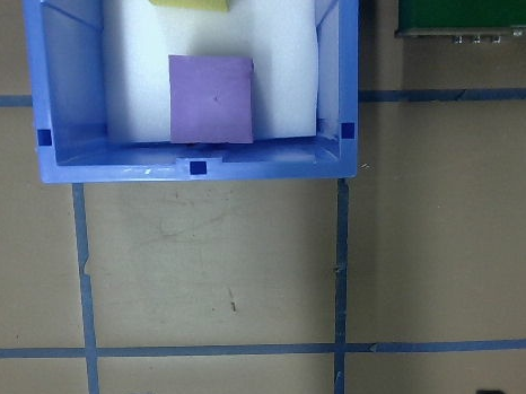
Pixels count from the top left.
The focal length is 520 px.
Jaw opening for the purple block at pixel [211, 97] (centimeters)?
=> Best guess: 6.0 cm.
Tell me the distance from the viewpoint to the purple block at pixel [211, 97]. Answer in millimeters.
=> It's roughly 391 mm from the lens.
